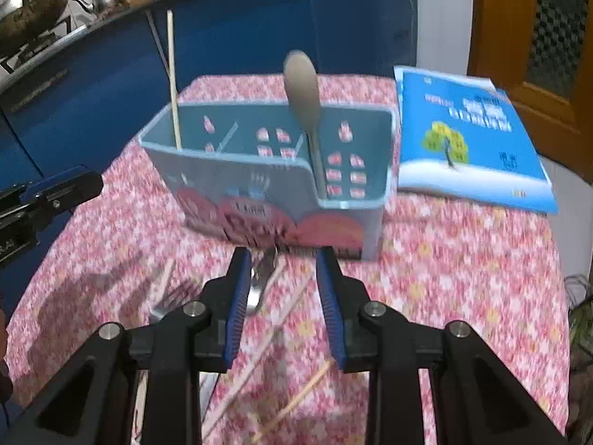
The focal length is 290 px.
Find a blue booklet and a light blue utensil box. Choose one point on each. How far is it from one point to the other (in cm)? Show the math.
Blue booklet: at (464, 139), depth ≈ 29.8 cm
Light blue utensil box: at (240, 179), depth ≈ 19.0 cm
Offset across the image ≈ 25.5 cm
Depth offset = 29.8 - 19.0 = 10.8 cm
Total distance = √(offset across the image² + depth offset²) = √(25.5² + 10.8²) = 27.7 cm
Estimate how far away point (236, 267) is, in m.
0.11
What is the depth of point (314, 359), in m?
0.17
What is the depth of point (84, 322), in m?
0.21
